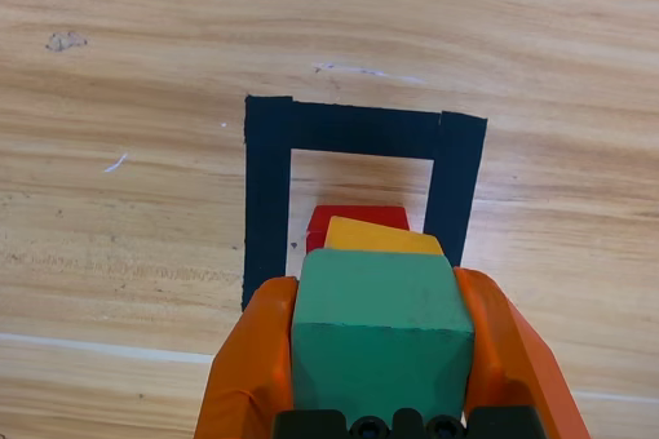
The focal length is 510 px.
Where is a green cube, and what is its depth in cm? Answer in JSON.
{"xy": [381, 331], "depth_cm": 11.1}
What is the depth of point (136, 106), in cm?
21.9
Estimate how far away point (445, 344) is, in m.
0.112
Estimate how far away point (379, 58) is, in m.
0.207
